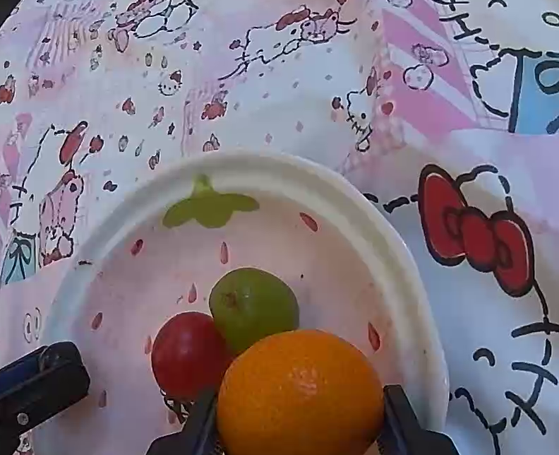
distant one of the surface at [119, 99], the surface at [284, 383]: The surface at [119, 99].
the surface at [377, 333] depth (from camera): 13.5 cm.
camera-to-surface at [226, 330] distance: 15.0 cm.
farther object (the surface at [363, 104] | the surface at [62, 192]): The surface at [62, 192].
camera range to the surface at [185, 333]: 15.6 cm.
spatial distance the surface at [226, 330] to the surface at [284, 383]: 6.0 cm.
